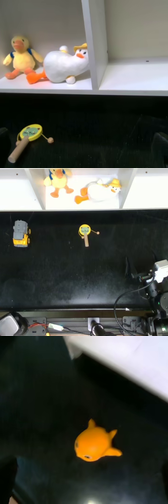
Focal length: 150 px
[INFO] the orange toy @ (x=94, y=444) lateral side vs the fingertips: right
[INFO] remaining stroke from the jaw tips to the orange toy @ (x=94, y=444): 15.8 cm
